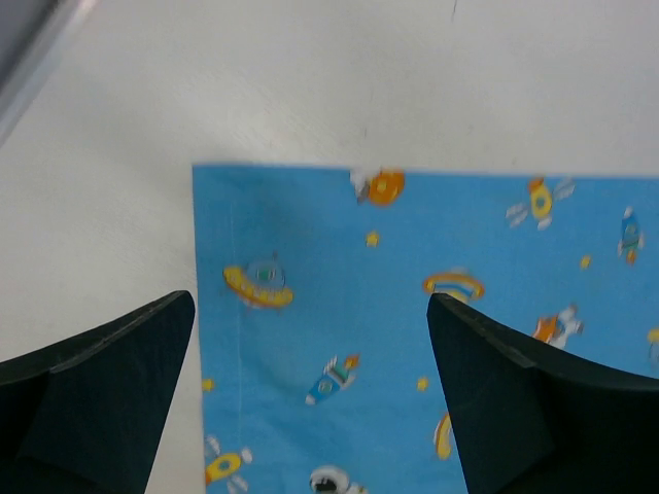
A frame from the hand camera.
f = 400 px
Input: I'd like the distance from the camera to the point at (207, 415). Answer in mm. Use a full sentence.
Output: Measured from the camera, the point at (207, 415) is 335mm away.
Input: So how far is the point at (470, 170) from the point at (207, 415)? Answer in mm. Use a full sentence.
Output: The point at (207, 415) lies at a distance from the point at (470, 170) of about 298mm.
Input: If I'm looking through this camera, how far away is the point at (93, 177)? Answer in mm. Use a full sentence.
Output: The camera sees the point at (93, 177) at a depth of 279mm.
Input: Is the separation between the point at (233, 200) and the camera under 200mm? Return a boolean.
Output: false
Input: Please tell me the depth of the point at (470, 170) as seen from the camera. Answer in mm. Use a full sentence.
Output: From where the picture was taken, the point at (470, 170) is about 328mm away.
